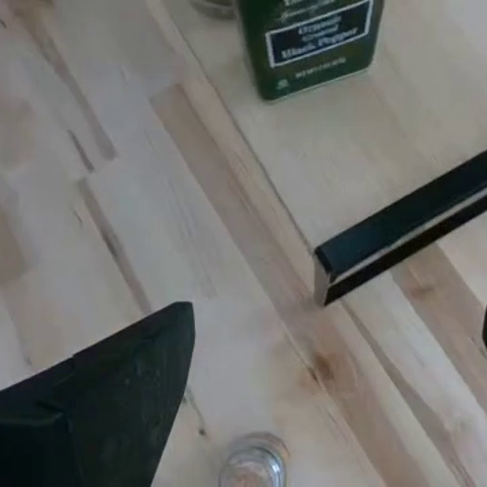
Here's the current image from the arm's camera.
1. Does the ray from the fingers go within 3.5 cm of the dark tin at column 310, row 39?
no
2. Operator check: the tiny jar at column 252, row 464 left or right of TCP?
My answer: left.
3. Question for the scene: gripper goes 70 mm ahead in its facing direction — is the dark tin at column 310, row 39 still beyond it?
yes
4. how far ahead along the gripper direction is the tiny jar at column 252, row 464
About 102 mm, forward only.
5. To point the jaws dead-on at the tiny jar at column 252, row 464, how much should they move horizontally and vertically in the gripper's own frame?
Shift 39 mm to the left and 158 mm down.
